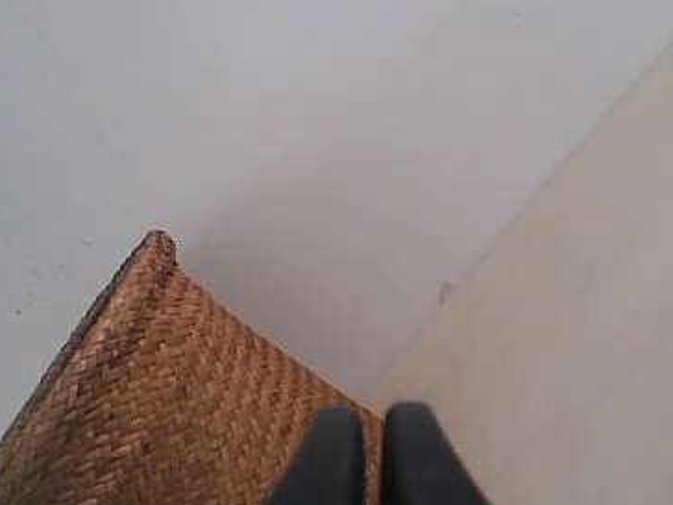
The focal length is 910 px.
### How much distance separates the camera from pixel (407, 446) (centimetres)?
About 10.2 centimetres.

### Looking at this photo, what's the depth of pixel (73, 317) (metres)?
Roughly 0.776 metres from the viewpoint.

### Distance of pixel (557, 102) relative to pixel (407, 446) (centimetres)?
Around 60.7 centimetres, point to point.

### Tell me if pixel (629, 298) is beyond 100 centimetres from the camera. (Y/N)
N

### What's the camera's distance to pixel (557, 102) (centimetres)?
That's 67.2 centimetres.

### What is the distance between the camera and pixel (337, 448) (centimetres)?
I'd say 10.1 centimetres.

